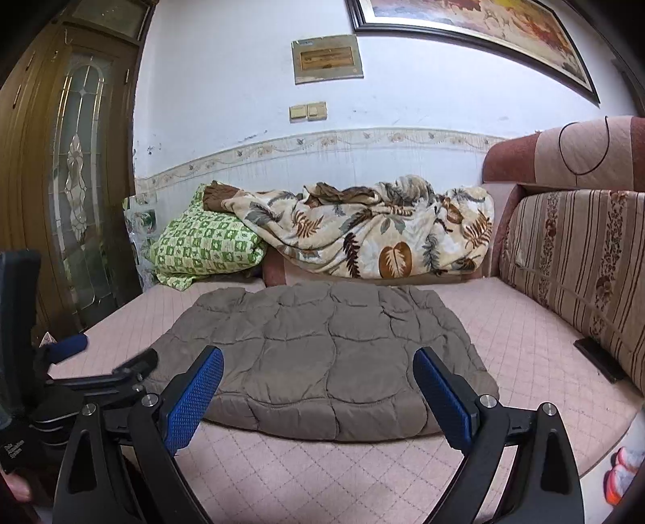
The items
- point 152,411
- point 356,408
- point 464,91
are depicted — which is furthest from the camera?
point 464,91

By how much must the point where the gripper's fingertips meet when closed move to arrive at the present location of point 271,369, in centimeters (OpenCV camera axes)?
(-5.7, 7.4, 15.2)

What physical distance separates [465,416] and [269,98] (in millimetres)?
1295

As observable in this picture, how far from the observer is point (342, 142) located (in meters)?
0.976

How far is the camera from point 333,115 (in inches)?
37.11

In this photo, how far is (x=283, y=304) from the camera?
0.426 meters

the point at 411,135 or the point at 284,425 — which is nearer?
the point at 284,425

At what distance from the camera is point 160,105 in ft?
3.217

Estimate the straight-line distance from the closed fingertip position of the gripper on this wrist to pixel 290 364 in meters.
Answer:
0.175

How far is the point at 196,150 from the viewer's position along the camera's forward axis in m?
1.062

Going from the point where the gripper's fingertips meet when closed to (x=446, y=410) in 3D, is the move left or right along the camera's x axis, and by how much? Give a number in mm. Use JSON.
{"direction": "right", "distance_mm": 49}

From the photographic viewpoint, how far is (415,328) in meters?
0.352

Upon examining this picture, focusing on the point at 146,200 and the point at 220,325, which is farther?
the point at 146,200

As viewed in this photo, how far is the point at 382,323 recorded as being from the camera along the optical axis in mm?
353

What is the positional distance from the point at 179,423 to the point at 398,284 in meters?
0.771

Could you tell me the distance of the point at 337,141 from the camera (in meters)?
0.978

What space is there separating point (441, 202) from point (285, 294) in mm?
748

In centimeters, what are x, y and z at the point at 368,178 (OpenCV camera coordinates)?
(22.3, -43.7, 101.1)

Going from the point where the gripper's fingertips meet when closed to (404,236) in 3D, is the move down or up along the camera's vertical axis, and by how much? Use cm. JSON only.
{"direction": "up", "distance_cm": 16.9}

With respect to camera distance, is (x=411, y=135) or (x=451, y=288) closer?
(x=451, y=288)

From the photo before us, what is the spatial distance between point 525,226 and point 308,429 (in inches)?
33.04

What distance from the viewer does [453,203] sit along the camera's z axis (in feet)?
2.733

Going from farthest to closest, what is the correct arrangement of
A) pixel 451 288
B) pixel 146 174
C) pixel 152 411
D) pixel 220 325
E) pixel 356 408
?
pixel 146 174, pixel 451 288, pixel 220 325, pixel 356 408, pixel 152 411

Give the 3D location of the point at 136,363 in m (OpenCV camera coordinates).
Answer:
(-0.132, 0.062, 0.137)

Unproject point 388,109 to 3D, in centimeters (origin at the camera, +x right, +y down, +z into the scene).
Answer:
(32.0, -76.2, 89.5)

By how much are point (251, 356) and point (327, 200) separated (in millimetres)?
753

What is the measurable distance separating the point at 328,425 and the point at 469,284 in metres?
0.694
